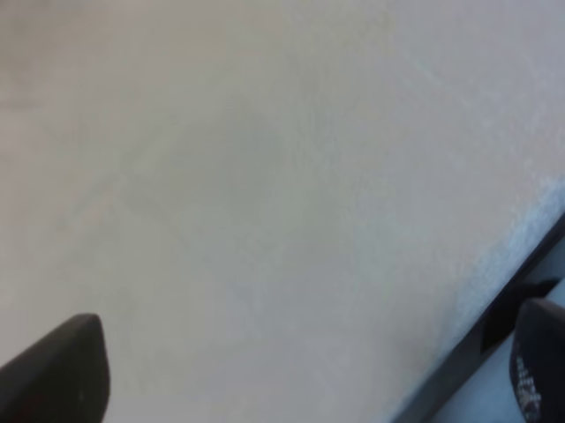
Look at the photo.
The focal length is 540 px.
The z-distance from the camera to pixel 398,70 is 0.355 metres.
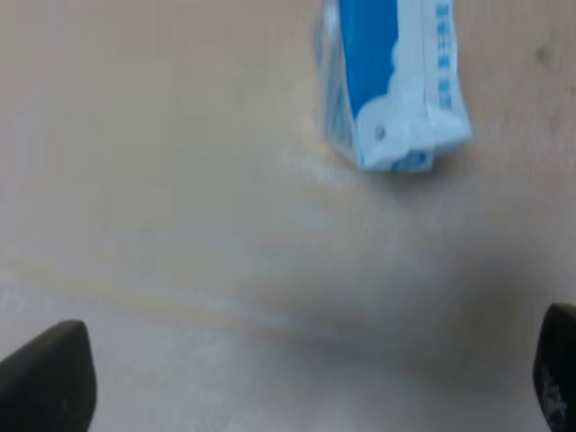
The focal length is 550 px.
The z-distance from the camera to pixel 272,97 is 0.267 metres.
